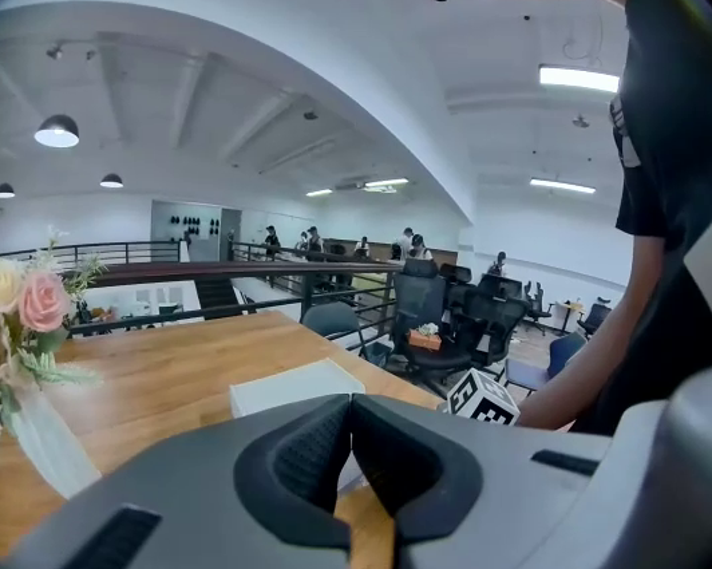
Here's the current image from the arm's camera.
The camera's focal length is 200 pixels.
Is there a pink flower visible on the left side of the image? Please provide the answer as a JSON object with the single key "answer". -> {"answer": "yes"}
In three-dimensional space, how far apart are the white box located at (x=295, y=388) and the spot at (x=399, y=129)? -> 2.38 m.
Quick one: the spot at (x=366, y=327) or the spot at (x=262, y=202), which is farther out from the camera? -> The spot at (x=262, y=202).
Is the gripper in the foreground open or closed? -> Closed, or very nearly so.
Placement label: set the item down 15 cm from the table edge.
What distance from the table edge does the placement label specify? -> The placement label specifies a distance of 15 cm from the table edge.
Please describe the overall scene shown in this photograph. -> The photograph shows a large, bright indoor space with white walls and ceiling, viewed from above a wooden table that holds a white box-like object and a floral arrangement. A person in dark clothing stands close by on the right, near a cube bearing black-and-white markings. Beyond the table are office chairs, dark railings and several people in the background.
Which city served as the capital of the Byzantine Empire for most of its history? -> Constantinople served as the capital of the Byzantine Empire for most of its history.
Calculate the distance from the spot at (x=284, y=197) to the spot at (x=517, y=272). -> 7.24 m.
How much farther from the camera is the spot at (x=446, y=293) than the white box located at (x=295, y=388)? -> 1.76 m.
